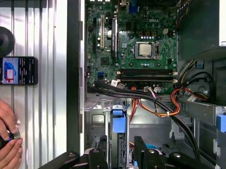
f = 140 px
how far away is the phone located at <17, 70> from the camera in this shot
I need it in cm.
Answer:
Roughly 37.9 centimeters from the viewpoint.
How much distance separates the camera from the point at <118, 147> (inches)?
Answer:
Its depth is about 9.6 inches.
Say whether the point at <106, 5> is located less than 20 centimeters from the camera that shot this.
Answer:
No.
